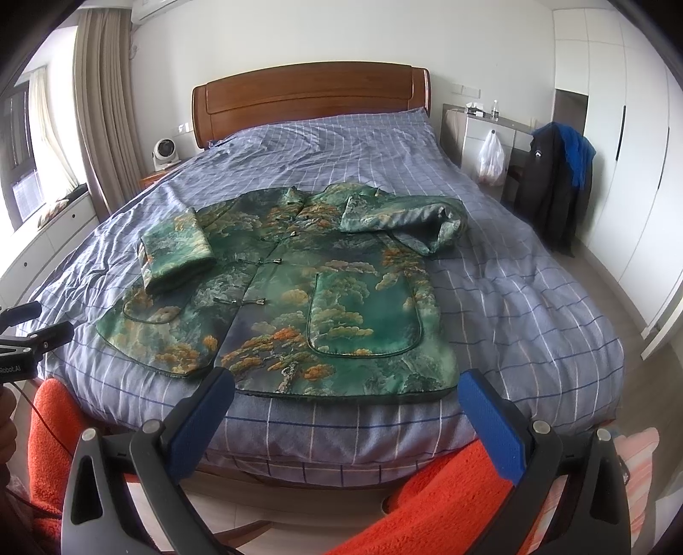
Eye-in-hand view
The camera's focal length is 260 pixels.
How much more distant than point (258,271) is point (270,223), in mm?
141 mm

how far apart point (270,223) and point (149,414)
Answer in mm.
448 mm

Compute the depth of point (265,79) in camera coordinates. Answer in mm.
1389 mm

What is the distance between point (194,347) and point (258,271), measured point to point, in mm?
165 mm

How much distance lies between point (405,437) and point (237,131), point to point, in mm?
2151 mm

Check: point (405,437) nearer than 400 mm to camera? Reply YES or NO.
YES

